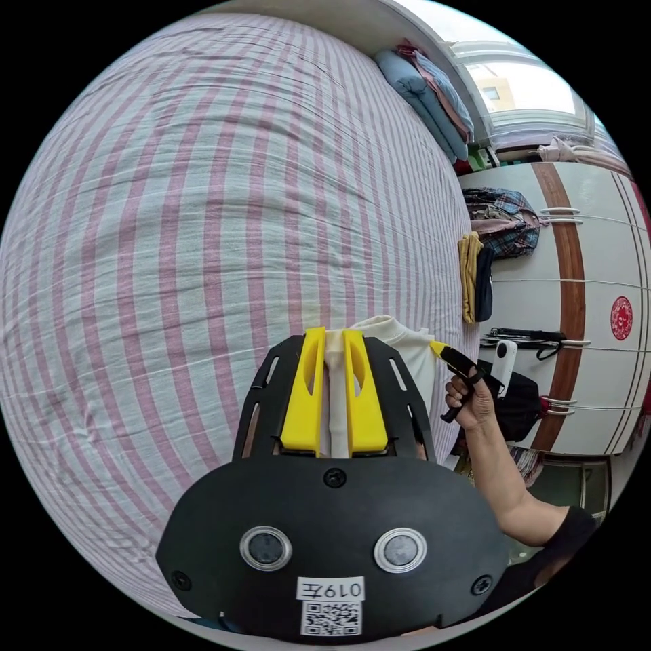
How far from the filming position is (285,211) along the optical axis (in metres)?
0.142

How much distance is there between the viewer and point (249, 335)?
0.137 metres

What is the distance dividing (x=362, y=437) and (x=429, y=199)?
500 mm

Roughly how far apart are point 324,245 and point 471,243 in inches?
21.92

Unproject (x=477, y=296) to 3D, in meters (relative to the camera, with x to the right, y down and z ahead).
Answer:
(0.450, -0.097, 0.468)

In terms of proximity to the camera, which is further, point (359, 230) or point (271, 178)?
point (359, 230)

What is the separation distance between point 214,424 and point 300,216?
18.7 cm

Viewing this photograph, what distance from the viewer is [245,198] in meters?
0.119

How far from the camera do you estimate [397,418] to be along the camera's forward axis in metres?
0.068

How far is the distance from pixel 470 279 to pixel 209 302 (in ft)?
2.119

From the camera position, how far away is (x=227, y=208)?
0.113m

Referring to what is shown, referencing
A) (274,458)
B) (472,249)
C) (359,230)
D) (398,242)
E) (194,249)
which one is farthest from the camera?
(472,249)

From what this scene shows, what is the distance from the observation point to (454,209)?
18.37 inches

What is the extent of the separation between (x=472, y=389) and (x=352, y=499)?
0.349 meters

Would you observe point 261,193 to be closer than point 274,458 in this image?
No

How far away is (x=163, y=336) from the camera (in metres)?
0.099

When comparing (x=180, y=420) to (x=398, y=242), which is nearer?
(x=180, y=420)

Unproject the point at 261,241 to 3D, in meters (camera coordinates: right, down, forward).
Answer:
(-0.052, -0.068, 0.133)

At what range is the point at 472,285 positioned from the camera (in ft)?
1.565

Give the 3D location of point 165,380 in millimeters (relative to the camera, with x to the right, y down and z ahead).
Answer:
(-113, 36, 101)

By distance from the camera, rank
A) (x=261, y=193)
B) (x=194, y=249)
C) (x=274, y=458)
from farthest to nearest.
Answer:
1. (x=261, y=193)
2. (x=194, y=249)
3. (x=274, y=458)

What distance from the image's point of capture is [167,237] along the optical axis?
0.302 feet

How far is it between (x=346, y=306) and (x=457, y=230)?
57.8 cm
